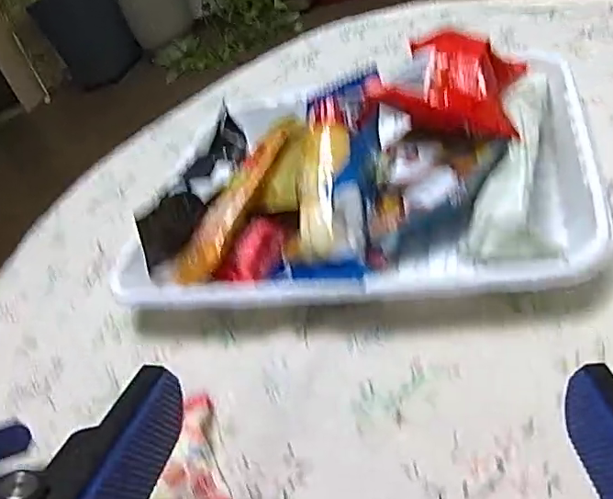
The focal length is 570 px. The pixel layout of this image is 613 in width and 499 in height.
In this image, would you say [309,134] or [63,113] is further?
[63,113]

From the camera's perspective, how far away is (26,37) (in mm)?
2588

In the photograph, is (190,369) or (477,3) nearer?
(190,369)

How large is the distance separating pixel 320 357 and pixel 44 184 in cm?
200.5

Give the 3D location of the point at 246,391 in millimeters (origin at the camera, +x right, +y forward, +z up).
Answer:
(-31, 276, -71)

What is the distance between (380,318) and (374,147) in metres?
0.086

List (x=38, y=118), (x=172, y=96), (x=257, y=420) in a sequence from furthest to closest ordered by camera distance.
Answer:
(x=38, y=118) → (x=172, y=96) → (x=257, y=420)

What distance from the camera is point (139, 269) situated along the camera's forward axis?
0.344 meters

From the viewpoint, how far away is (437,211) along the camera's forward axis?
26.7 centimetres

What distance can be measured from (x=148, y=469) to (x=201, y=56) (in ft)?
7.537

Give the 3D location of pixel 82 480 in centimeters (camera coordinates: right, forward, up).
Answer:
(-3.7, 8.1, -3.7)

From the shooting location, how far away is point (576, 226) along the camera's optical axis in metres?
0.249

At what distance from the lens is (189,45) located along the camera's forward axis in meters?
2.295

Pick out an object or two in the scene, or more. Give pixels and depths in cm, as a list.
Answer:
- white tray (590, 217): 23.9 cm

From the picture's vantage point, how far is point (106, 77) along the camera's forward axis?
248.1 centimetres

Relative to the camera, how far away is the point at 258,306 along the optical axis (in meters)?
0.319

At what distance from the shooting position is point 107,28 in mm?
2318

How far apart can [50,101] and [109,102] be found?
0.693 m
